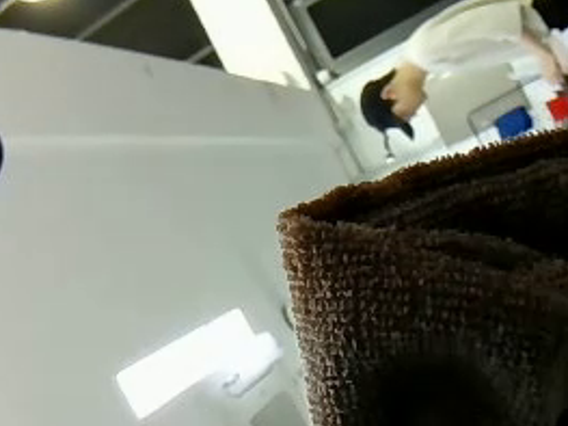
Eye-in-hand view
- nearest to cam (pixel (139, 61)|pixel (76, 156)): pixel (76, 156)
- pixel (65, 206) depth from viewpoint: 9.3 feet
- pixel (204, 189) camera range: 12.5 feet
- pixel (176, 312) camera depth: 10.2 feet
- deeper of pixel (169, 98) and pixel (322, 238): pixel (169, 98)
- pixel (322, 238) to pixel (76, 156) dist: 10.0 feet
